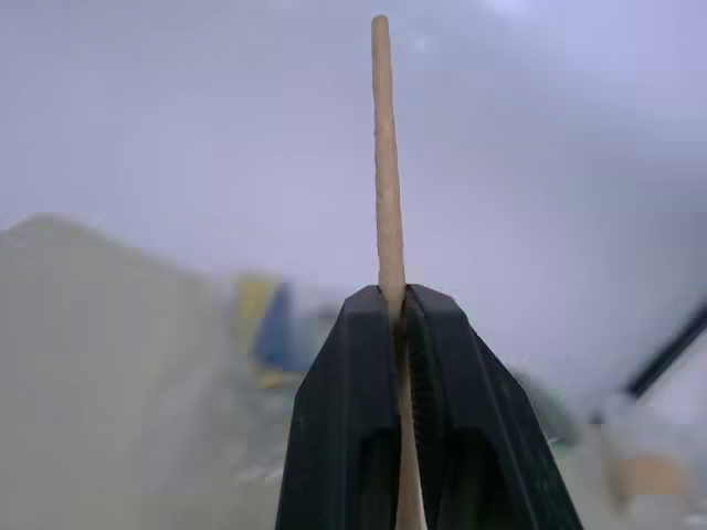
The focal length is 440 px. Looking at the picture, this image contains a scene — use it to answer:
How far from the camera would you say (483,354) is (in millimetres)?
70

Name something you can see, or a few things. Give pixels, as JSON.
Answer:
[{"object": "held chopstick", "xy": [388, 166]}]

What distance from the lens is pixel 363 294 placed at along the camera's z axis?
87mm

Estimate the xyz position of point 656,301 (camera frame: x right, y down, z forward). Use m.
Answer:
(0.556, 0.067, 0.790)

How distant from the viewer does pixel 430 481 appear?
2.73 inches

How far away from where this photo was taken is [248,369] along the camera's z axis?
0.395 meters

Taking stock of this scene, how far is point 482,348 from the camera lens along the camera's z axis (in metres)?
0.072

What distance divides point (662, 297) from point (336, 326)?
2.993ft

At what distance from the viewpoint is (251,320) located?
448 mm

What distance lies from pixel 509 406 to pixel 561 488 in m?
0.012

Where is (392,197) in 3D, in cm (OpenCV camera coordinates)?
(0.9, -1.7, 10.6)

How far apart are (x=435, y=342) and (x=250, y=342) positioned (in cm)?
37.5

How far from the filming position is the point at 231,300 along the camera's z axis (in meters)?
0.477

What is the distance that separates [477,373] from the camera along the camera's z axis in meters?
0.066

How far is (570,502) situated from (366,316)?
3.9 cm
